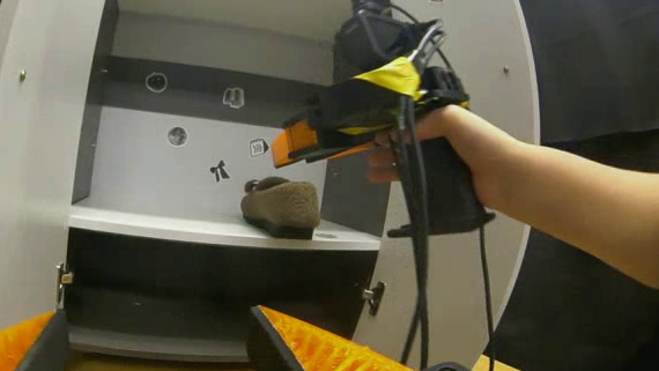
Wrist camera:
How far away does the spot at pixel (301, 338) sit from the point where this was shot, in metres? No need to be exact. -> 0.13 metres
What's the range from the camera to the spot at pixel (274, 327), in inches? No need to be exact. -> 5 inches
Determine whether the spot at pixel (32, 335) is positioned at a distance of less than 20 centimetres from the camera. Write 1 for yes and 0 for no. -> 1
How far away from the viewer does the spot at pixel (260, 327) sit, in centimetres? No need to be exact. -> 14 centimetres
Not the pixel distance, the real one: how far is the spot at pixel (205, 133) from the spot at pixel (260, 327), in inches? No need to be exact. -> 24 inches
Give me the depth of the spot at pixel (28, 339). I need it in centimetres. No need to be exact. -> 9 centimetres
